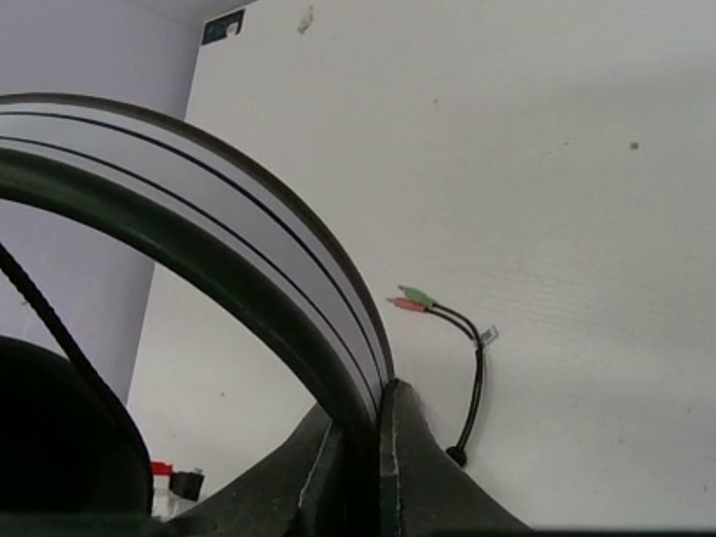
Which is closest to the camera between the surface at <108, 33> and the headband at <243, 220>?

The headband at <243, 220>.

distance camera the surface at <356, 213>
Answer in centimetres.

67.6 centimeters.

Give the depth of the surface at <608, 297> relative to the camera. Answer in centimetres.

45.4 centimeters.

